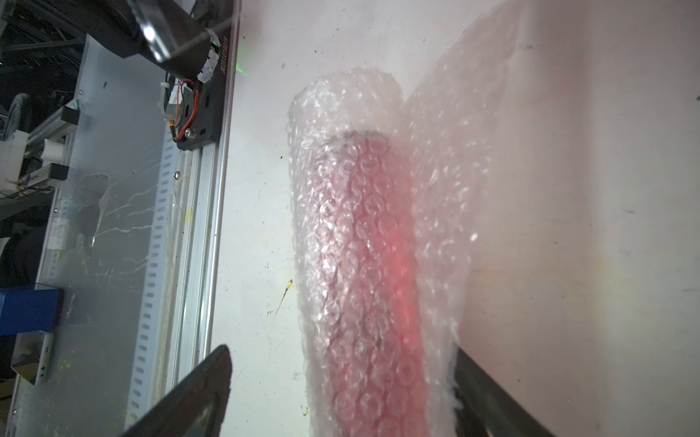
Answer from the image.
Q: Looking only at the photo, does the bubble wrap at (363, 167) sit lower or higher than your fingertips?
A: higher
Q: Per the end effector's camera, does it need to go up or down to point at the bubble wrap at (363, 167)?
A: up
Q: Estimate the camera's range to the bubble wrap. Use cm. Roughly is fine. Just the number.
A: 12
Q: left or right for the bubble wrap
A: right
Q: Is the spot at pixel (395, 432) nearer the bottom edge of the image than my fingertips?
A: yes
